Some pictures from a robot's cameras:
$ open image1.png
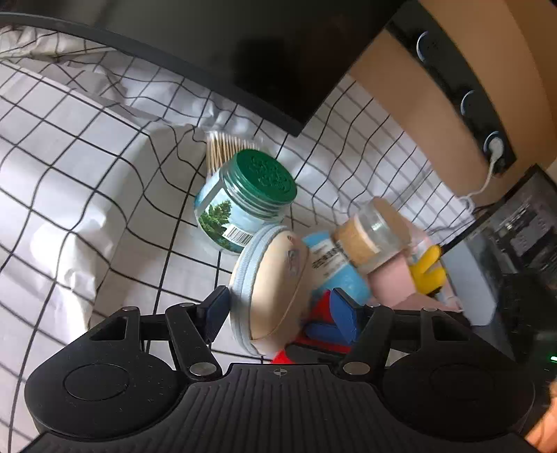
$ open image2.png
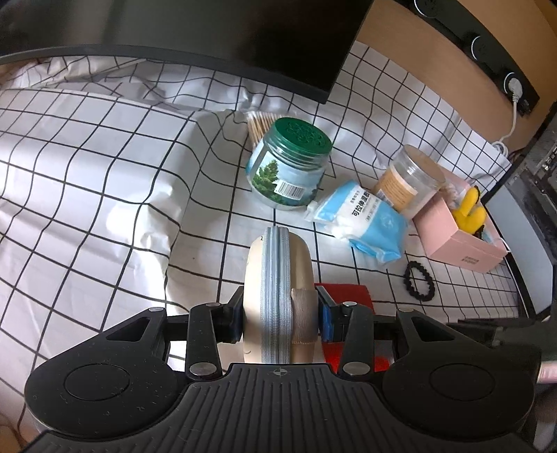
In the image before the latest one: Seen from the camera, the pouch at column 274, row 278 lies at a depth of 5.8 inches.
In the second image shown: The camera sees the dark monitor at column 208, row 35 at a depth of 9.8 inches.
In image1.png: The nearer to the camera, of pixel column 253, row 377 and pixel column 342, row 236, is pixel column 253, row 377.
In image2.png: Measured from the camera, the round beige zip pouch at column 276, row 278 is 4.8 inches away.
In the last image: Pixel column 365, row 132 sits 16.7 inches from the camera.
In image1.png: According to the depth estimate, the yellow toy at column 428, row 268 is 14.3 inches from the camera.
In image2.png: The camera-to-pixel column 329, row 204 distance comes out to 10.7 inches.
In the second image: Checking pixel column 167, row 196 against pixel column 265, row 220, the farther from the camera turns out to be pixel column 265, row 220.
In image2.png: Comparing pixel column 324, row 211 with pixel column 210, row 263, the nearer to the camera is pixel column 210, row 263.
